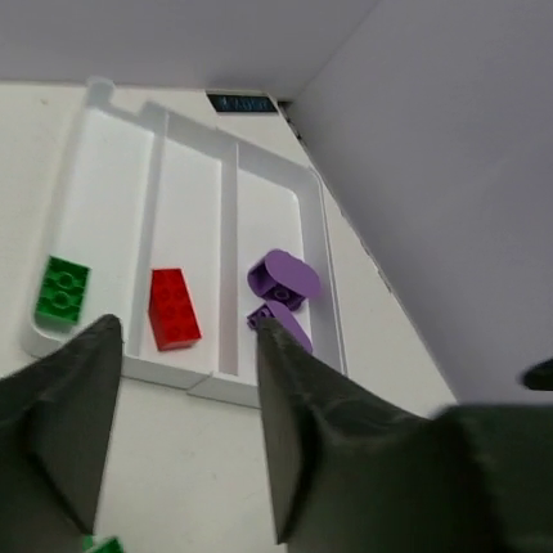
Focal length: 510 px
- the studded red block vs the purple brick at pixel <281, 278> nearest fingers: the studded red block
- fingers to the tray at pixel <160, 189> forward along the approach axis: 25.6 cm
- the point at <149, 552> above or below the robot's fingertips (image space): below
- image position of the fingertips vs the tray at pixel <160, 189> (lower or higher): lower
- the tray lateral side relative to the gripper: left
